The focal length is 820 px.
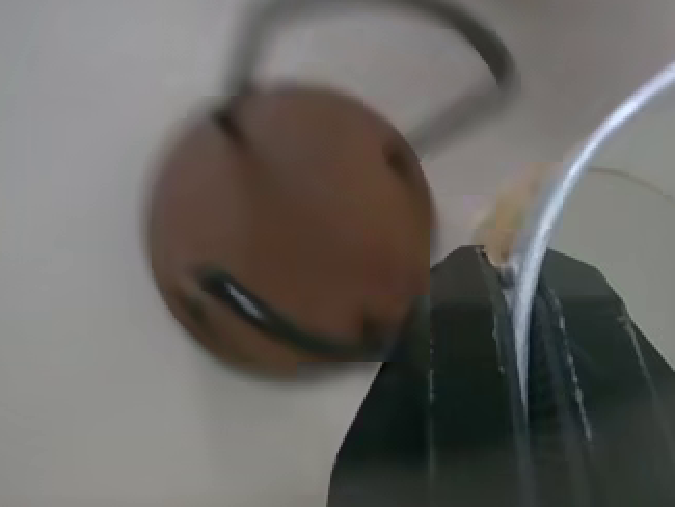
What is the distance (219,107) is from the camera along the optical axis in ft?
0.963

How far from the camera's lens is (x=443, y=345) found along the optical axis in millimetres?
73

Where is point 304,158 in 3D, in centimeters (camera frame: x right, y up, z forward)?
(-1.1, 3.4, 29.6)

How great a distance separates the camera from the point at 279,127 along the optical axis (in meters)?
0.295

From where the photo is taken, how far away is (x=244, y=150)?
292 mm

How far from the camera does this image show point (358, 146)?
301 millimetres

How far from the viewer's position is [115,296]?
0.926 ft

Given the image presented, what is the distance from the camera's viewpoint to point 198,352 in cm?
28.6

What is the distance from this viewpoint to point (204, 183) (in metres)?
0.289

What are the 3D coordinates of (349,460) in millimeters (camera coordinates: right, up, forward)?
(1, -16, 67)

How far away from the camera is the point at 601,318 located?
0.236 ft

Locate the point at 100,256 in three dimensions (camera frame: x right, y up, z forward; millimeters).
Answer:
(-78, -1, 282)
